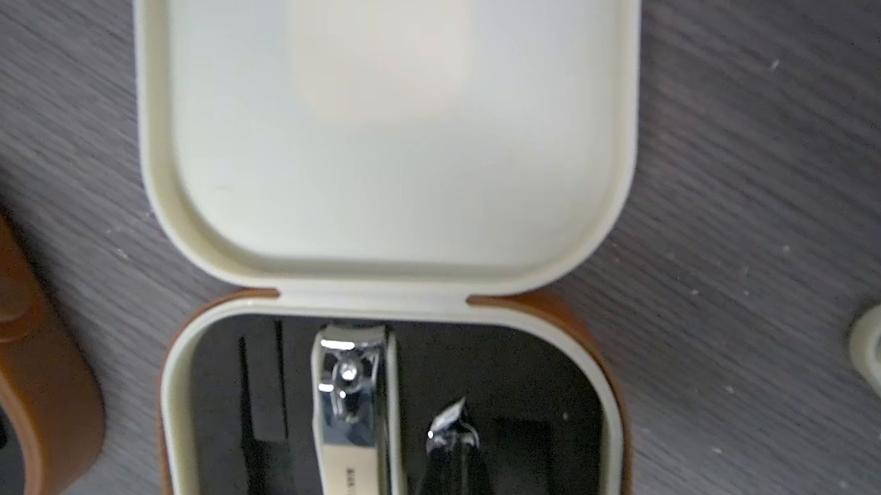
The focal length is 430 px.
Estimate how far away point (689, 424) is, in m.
0.106
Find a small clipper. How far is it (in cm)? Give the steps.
Pixel: (354, 353)
Edges: (319, 465), (399, 460)
Span in pixels = √((399 − 319)² + (465 − 460)²) = 80 px
Actual span ≈ 1.8 cm
Depth = focal length × actual span ÷ span in pixels = 430 × 1.8 ÷ 80 = 9.7 cm
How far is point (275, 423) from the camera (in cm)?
10.2
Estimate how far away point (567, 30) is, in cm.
9.0
